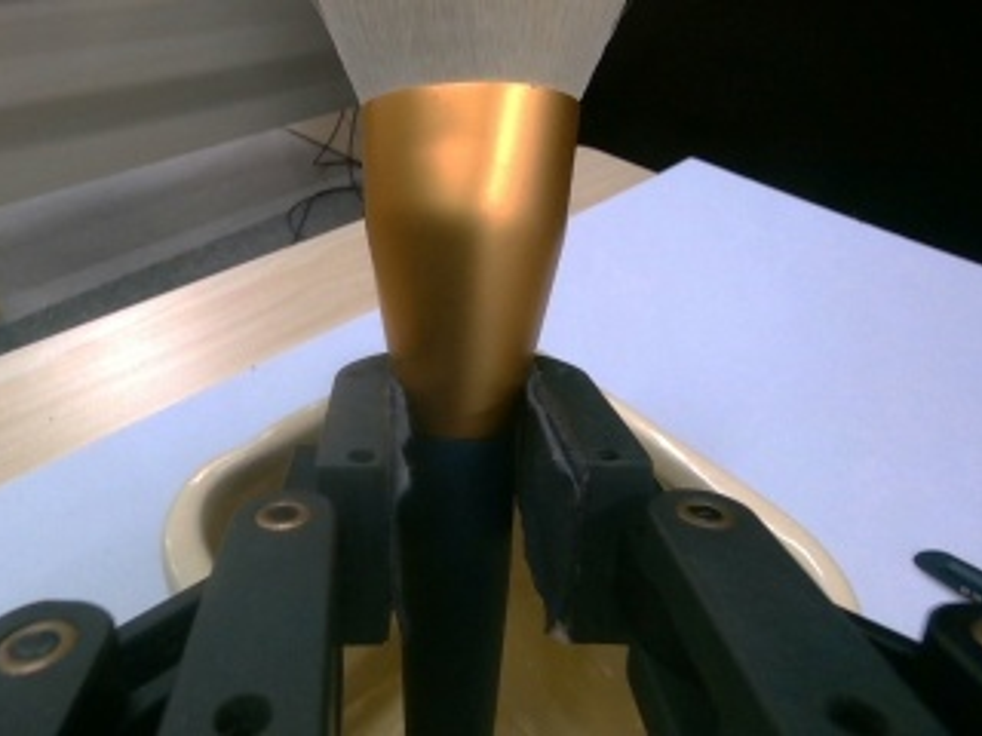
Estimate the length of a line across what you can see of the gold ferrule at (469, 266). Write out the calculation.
Real size ≈ 4.2 cm
Endpoints: (469, 84), (469, 437)
Apparent size = 437 − 84 = 353 px
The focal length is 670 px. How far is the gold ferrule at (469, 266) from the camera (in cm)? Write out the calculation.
Distance from the camera = focal length × real size ÷ apparent size = 670 × 4.2 ÷ 353 = 8.0 cm
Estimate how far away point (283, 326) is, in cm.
34.5
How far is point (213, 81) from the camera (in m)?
1.384
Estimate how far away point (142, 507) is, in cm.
22.8
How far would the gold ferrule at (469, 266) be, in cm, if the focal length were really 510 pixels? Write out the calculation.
Distance from the camera = focal length × real size ÷ apparent size = 510 × 4.2 ÷ 353 = 6.1 cm
